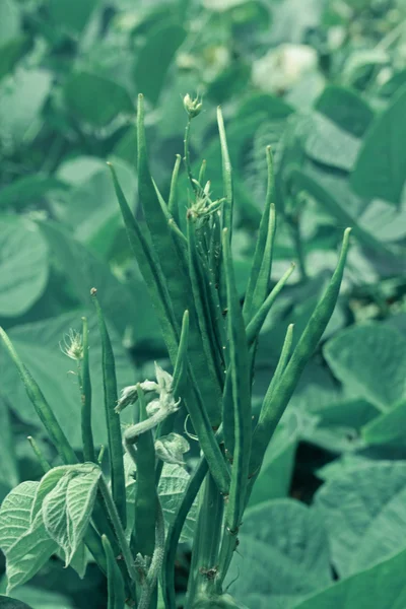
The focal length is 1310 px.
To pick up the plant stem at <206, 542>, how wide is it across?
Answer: 0.3 in
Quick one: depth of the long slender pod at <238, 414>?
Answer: 17.3 in
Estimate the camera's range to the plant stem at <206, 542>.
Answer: 18.1 in
